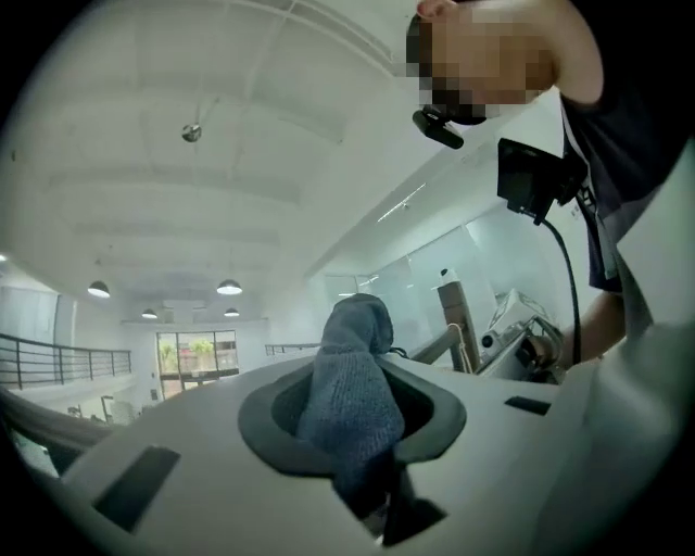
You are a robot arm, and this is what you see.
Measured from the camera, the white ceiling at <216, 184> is 2.08 m away.
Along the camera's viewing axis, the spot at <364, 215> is 1.56 m out.
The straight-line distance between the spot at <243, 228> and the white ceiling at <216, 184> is 1.17 m.
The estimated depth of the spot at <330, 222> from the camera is 2.05 m.
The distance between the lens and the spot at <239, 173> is 2.09 m.
